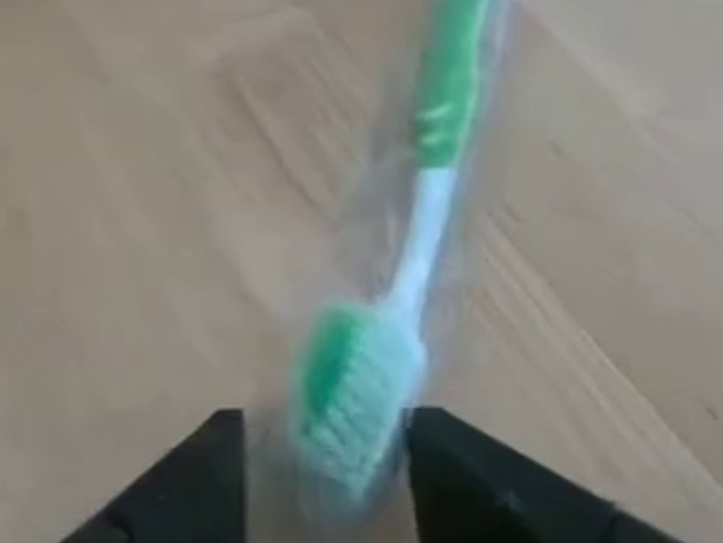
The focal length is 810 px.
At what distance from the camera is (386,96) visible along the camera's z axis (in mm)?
162

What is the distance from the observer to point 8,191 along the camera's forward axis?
12.7 cm

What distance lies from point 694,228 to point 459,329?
0.055 meters

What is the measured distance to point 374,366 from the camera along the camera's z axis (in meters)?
0.109

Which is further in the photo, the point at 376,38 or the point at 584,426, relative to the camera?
the point at 376,38

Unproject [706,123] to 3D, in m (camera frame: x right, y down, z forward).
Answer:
(0.070, -0.030, 0.179)

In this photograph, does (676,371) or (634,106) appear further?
(634,106)

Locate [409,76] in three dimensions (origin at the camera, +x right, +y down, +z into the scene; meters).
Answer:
(0.009, -0.039, 0.167)

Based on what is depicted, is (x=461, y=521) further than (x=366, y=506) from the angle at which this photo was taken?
No

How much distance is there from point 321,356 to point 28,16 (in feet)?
0.313

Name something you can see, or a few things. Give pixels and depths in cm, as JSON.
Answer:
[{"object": "green-and-white wrapped toothbrush", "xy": [406, 324], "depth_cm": 12.3}]

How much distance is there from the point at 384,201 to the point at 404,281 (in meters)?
0.019

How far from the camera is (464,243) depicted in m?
0.144

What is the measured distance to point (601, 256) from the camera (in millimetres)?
149

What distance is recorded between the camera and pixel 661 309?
14.5 cm

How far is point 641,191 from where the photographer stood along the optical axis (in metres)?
0.162

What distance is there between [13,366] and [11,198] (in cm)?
3.2

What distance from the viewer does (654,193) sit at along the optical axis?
6.38 inches
